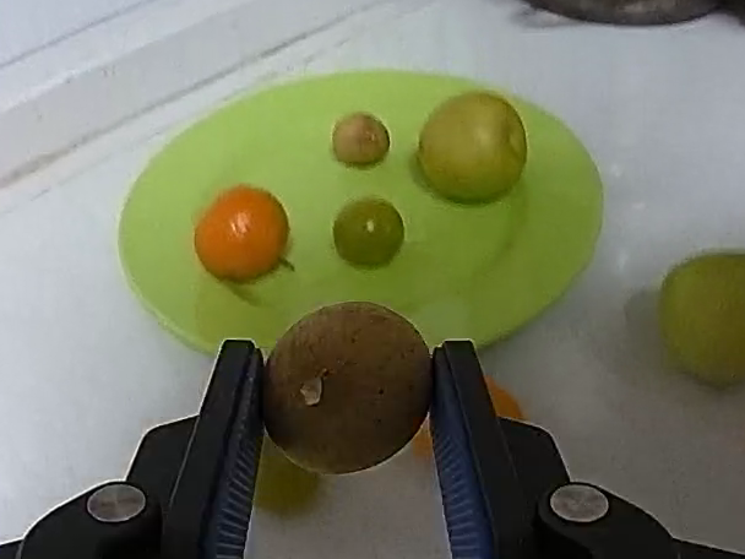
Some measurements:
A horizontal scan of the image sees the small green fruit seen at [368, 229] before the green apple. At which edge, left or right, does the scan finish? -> Right.
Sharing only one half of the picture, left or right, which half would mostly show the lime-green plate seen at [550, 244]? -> Right.
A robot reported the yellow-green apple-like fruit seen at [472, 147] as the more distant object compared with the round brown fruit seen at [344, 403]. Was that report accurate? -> Yes.
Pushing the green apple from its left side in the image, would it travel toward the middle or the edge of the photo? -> The edge.
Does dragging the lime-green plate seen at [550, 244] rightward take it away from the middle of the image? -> Yes.
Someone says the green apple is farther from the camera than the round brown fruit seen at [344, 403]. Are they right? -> Yes.
